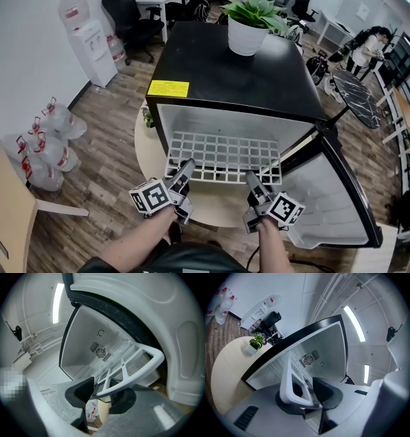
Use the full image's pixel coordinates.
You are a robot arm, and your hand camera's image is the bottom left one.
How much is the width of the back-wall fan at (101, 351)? 8.0 centimeters
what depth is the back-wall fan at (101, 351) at 37.1 centimeters
